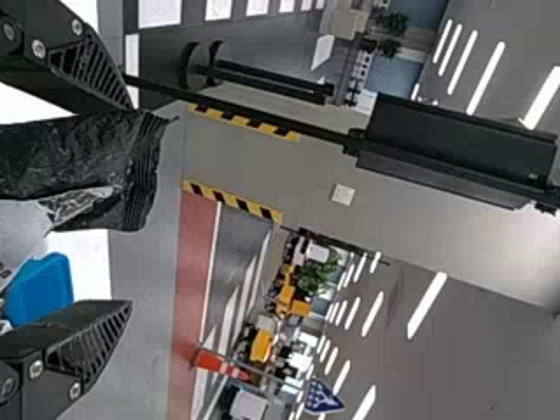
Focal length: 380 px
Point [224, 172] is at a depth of 264 cm.
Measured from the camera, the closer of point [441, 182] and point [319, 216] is point [441, 182].
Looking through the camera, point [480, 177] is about 149 cm away.
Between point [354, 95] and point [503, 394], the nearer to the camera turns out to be point [503, 394].
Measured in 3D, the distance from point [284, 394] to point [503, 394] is 648 cm.
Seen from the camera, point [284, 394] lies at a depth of 840 cm.
